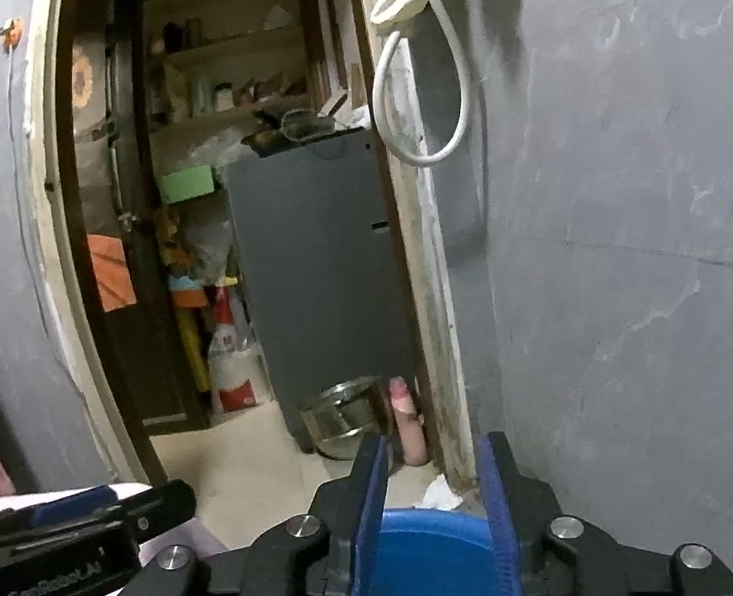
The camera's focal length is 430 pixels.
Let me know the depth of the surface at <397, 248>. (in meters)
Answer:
It's roughly 0.918 meters from the lens.
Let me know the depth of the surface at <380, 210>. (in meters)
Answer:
It's roughly 1.184 meters from the lens.
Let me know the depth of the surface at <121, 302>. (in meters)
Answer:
It's roughly 1.436 meters from the lens.
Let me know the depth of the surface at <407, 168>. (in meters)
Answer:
It's roughly 0.793 meters from the lens.
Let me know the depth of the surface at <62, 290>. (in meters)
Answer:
It's roughly 0.676 meters from the lens.
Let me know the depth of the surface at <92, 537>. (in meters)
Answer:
It's roughly 0.094 meters from the lens.
